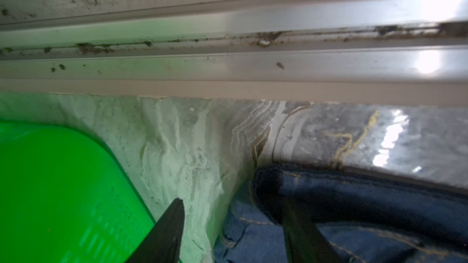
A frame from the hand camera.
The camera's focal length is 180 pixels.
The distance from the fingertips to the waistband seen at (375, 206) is 74 mm.
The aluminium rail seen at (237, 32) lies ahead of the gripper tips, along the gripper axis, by 28 mm.
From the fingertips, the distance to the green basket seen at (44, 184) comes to 93 mm.
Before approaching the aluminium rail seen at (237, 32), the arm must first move 4 mm to the right and 79 mm up.
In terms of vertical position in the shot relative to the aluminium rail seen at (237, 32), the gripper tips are further down.
